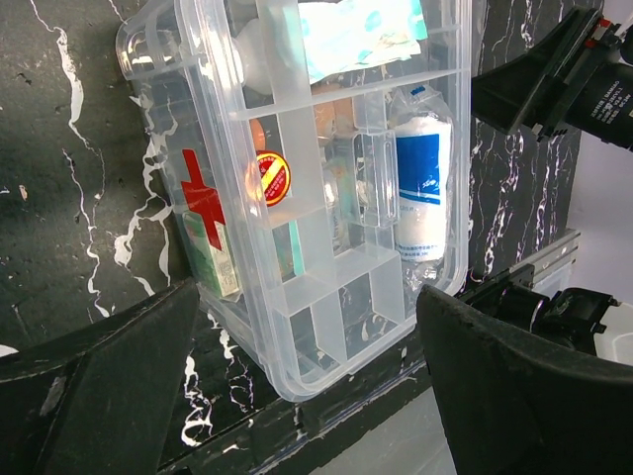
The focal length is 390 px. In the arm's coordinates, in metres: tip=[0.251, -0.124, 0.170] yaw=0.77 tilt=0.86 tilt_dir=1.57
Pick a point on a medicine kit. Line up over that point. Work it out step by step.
Medicine kit: at (309, 123)
Going straight down, the gripper lands at: (266, 269)
Offset right in the image ~ 0.023 m
Offset up in the image ~ 0.061 m
Image right, in the arm's axes = (cos(yaw), sin(yaw)) = (cos(0.77), sin(0.77)) = (0.718, 0.696)
Image up, in the arm's axes = (-sin(yaw), cos(yaw)) = (-0.696, 0.718)
Move = offset right * image right + offset up * image up = 0.023 * (0.718, 0.696) + 0.061 * (-0.696, 0.718) = (-0.026, 0.060) m
New position = tip + move = (0.251, -0.124) + (-0.026, 0.060) = (0.225, -0.064) m
Length of the move = sqrt((-0.026)**2 + 0.060**2) = 0.065 m
Already lined up (within 0.02 m)? 0.065 >= 0.02, so no
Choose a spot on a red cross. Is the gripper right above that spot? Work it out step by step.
Red cross: at (203, 200)
Going straight down, the gripper lands at: (266, 269)
Offset right in the image ~ 0.000 m
Offset up in the image ~ 0.021 m
Image right, in the arm's axes = (cos(yaw), sin(yaw)) = (cos(0.77), sin(0.77)) = (0.718, 0.696)
Image up, in the arm's axes = (-sin(yaw), cos(yaw)) = (-0.696, 0.718)
Move = offset right * image right + offset up * image up = 0.000 * (0.718, 0.696) + 0.021 * (-0.696, 0.718) = (-0.015, 0.015) m
New position = tip + move = (0.251, -0.124) + (-0.015, 0.015) = (0.236, -0.109) m
Length of the move = sqrt((-0.015)**2 + 0.015**2) = 0.021 m
Lined up (within 0.02 m)? 0.021 >= 0.02, so no
